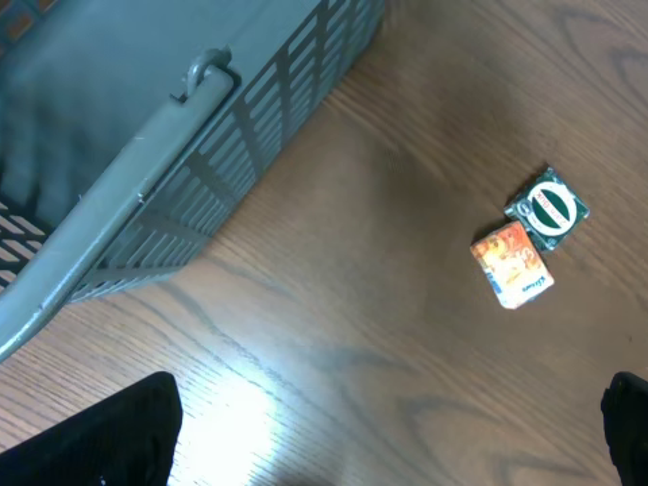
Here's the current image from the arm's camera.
Fingertips to the basket at pixel <58, 231>, what's the distance? Give it in centimetres. Format: JSON
Answer: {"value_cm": 15.0}
Which way is the package at pixel <506, 254> from the gripper, left or right? Format: JSON
Answer: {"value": "right"}
Please tell me the depth of the package at pixel <506, 254> as seen from the camera. Give it in centimetres. Format: JSON
Answer: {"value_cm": 42.8}
